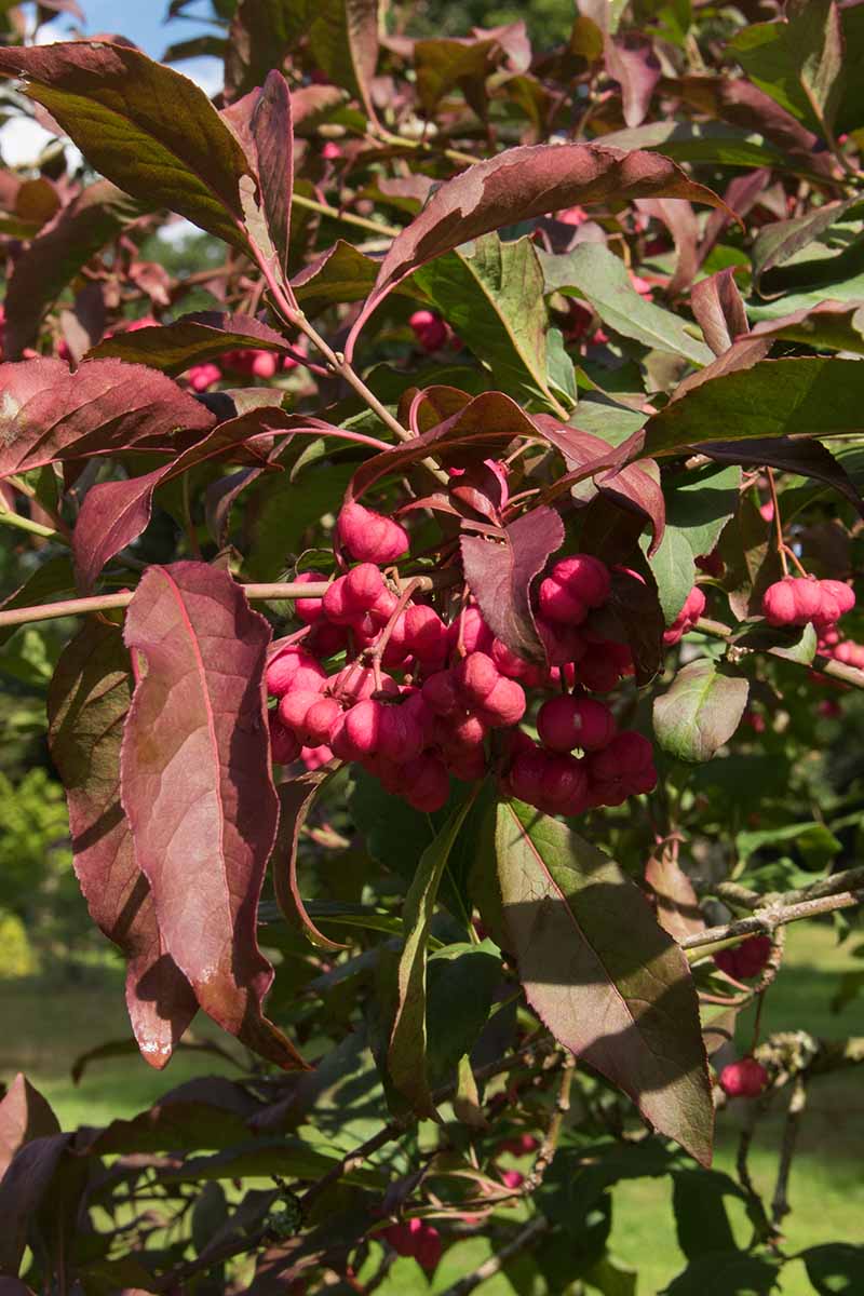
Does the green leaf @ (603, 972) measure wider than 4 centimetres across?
No.

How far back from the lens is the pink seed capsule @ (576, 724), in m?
0.374 metres.

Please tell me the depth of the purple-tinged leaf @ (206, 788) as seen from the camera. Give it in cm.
32.0 centimetres.

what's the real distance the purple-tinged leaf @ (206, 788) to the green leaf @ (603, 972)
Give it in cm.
10.4 centimetres.

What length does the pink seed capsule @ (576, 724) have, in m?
0.015 metres.

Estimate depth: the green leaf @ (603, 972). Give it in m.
0.386 metres.

